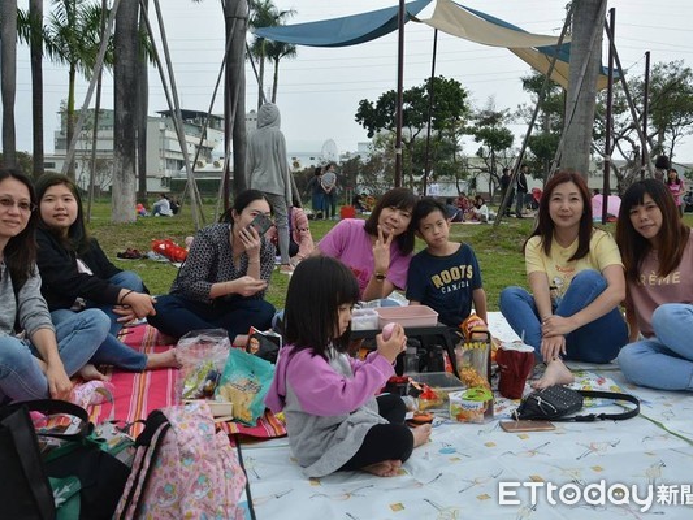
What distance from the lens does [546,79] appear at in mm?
7655

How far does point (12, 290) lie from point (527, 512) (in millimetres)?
2026

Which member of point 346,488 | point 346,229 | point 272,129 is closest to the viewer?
point 346,488

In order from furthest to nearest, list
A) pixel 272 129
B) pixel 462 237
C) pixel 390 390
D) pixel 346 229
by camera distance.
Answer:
pixel 462 237 → pixel 272 129 → pixel 346 229 → pixel 390 390

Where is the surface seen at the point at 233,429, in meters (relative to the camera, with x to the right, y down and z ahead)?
(-0.41, 0.61, 2.30)

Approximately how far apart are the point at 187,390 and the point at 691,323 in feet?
6.89

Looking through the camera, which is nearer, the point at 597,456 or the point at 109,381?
the point at 597,456

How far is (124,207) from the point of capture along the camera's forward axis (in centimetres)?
1076

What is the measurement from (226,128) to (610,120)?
15.4 feet

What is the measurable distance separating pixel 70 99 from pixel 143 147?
4.43 meters

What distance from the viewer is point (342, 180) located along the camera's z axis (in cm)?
2441

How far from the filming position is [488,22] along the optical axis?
8.54 meters

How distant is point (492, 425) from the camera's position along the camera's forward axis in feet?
7.90

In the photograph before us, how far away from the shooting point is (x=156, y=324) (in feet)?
11.2

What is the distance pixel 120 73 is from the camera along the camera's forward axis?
32.8ft

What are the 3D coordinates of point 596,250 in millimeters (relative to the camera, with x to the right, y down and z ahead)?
(1205, -47, 3087)

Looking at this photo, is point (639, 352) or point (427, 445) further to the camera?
point (639, 352)

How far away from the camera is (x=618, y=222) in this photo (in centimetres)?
301

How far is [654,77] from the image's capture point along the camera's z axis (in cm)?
2432

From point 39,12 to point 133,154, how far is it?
4.92 metres

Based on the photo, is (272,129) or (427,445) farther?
(272,129)

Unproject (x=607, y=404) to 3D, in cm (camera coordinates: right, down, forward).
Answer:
(107, 60, 263)

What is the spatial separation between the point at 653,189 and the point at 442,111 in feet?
71.1
